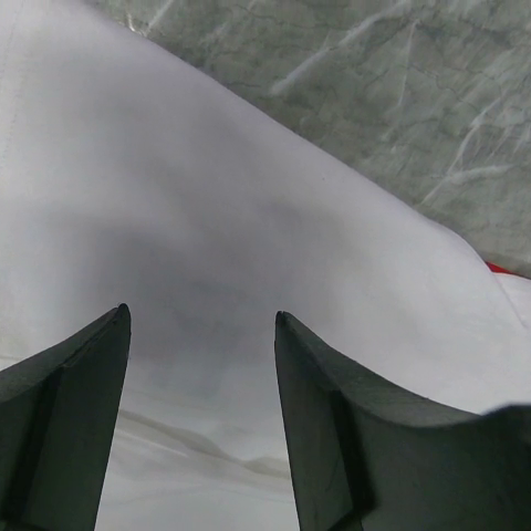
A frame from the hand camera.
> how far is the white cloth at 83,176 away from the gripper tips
approximately 64 millimeters
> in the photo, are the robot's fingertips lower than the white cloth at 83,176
yes
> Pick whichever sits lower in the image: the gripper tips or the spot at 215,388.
the spot at 215,388
